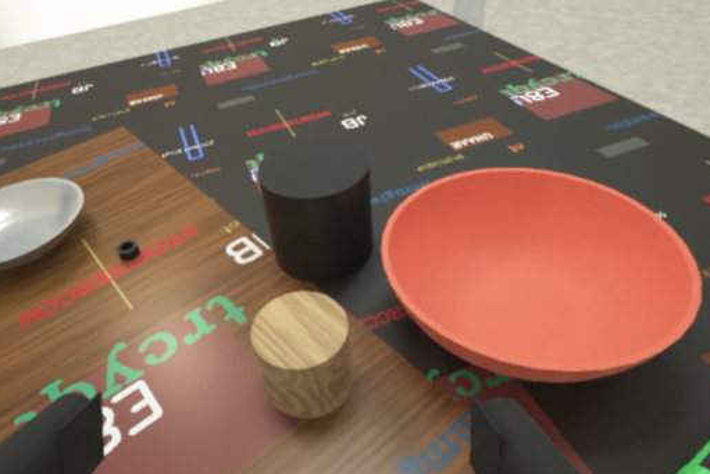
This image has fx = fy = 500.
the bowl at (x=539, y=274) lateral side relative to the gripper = right
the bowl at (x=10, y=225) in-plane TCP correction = 21.6 cm to the left, 3.1 cm up
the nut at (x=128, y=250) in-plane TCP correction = 11.5 cm to the left, 1.9 cm up
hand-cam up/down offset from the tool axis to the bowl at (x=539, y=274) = 1.3 cm up
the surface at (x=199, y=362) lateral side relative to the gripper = left
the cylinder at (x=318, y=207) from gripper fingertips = 14.0 cm
